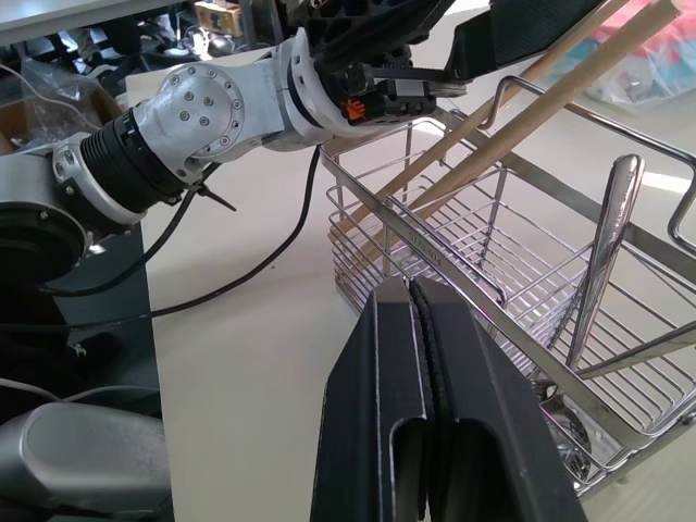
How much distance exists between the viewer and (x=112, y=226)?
0.28 metres

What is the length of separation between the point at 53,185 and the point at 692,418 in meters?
0.33

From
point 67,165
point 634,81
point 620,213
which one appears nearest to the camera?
point 620,213

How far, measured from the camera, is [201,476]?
257 millimetres

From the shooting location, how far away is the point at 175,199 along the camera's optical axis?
0.29m

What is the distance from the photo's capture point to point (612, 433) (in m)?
0.14

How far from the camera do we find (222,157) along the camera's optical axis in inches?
10.23

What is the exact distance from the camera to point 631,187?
16.4 cm

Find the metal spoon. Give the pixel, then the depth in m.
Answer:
[607,235], 0.177 m

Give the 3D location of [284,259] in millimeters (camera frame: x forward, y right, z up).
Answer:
(375, -52, 0)

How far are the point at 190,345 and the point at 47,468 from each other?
7.32 inches

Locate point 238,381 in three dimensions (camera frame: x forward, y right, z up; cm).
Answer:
(30.0, -7.4, -8.6)

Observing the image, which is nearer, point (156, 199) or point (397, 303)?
point (397, 303)

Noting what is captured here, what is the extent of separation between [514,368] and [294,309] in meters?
0.28

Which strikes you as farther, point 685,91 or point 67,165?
point 685,91

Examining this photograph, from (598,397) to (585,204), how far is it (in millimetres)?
82

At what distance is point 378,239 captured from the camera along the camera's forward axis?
0.26 meters

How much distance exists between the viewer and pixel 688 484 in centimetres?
24.0
